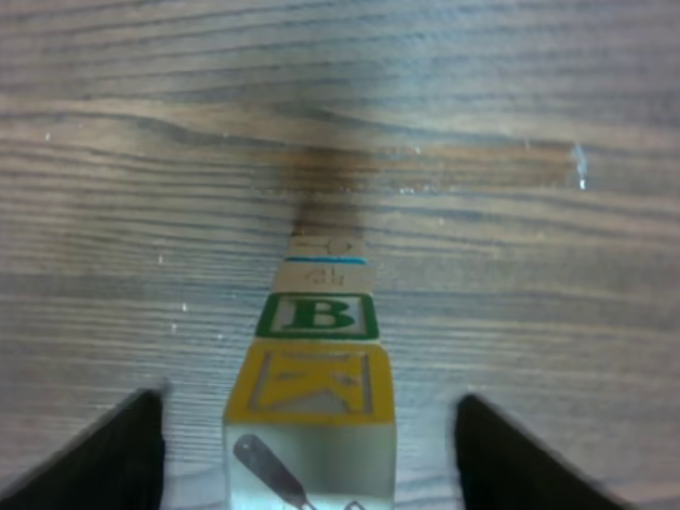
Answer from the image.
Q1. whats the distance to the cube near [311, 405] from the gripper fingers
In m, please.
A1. The gap from the gripper tips to the cube near [311, 405] is around 0.014 m.

